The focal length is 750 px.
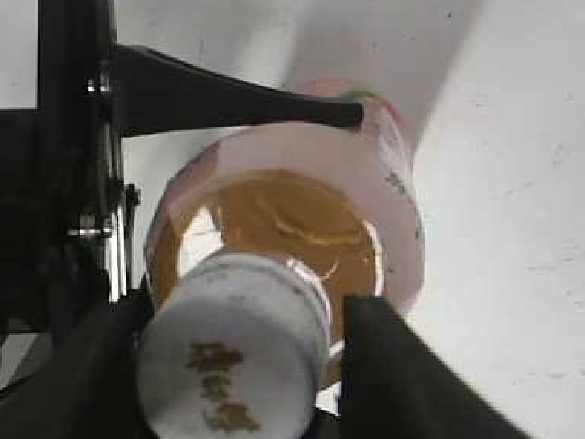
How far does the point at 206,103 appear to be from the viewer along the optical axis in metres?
0.204

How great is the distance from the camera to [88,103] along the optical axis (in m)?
0.204

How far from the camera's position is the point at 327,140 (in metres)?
0.166

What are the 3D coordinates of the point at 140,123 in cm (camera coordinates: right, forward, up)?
(-4.2, 20.3, 2.6)

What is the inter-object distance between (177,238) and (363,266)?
0.038m

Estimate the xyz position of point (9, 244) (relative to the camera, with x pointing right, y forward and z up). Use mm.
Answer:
(-70, 183, -6)

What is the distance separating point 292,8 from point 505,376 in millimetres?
184

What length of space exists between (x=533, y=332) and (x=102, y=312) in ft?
0.854

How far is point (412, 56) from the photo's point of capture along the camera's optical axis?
31.1cm

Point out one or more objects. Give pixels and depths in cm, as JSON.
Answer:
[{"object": "cap", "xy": [229, 372], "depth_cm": 11.3}]

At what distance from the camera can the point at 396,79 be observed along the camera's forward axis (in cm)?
31.5

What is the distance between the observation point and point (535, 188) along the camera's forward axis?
318 mm

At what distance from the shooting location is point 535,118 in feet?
1.020

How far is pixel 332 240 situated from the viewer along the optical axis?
15.1cm

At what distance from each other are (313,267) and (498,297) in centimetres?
20.0

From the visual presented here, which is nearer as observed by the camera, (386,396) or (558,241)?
(386,396)

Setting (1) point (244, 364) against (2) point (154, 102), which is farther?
(2) point (154, 102)

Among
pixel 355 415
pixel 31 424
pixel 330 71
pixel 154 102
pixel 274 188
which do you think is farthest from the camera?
pixel 330 71
